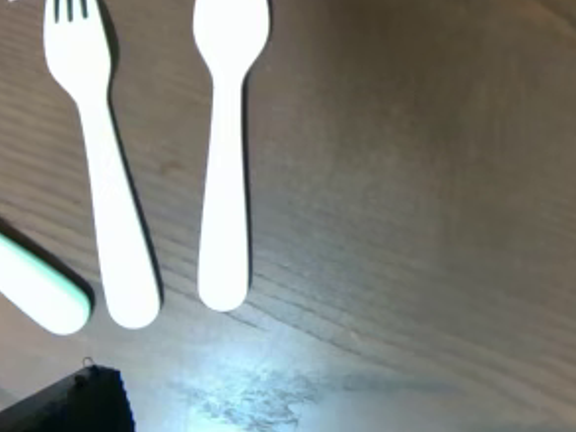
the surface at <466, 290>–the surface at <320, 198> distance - 8.3 cm
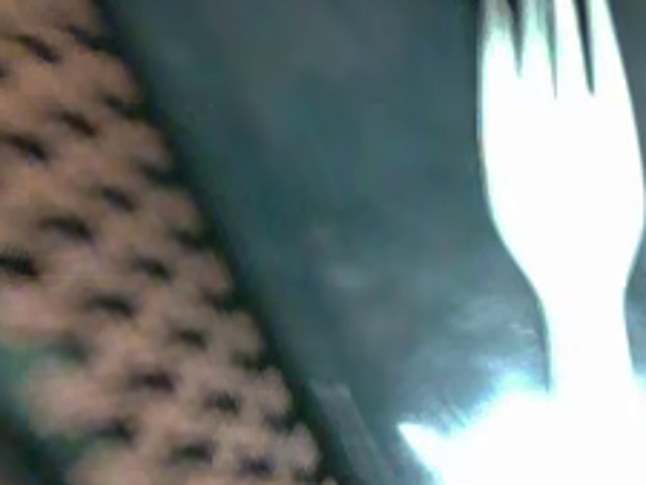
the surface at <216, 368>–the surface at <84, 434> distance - 3.9 cm
